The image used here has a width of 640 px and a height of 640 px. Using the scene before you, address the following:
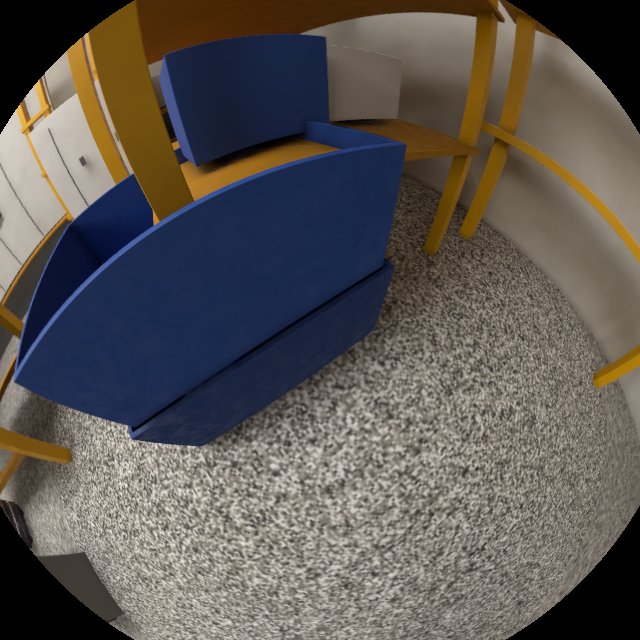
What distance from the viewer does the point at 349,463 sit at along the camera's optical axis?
0.619m

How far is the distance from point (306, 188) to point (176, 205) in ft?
0.613

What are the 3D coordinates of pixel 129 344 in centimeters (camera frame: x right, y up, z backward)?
(-26.8, -3.5, -23.2)

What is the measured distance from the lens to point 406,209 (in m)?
1.307

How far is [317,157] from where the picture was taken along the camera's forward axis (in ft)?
0.745

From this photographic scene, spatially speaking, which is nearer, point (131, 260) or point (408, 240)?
point (131, 260)

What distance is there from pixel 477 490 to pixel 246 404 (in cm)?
88.8

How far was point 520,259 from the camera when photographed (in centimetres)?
107.9

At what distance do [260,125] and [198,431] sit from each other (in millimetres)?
813

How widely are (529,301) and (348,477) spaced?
133.9cm

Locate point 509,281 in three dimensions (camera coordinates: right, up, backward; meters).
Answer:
(1.129, 0.229, -0.977)

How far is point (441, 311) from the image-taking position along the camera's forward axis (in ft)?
2.930

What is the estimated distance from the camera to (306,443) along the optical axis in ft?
2.165

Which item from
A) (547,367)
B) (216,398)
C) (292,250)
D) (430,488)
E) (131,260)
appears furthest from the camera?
(547,367)

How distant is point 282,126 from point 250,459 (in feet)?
3.195

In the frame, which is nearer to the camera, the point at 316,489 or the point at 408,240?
the point at 316,489

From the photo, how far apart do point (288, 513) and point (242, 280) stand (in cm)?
72.7

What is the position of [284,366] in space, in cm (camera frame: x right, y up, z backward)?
(-9.3, -12.1, -56.8)

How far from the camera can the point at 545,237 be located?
0.887 metres

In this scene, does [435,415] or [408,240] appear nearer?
[435,415]

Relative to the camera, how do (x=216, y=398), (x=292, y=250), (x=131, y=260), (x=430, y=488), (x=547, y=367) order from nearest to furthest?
(x=131, y=260) < (x=292, y=250) < (x=216, y=398) < (x=430, y=488) < (x=547, y=367)

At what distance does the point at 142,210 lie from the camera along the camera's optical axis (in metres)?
0.489

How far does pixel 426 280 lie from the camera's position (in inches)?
38.74
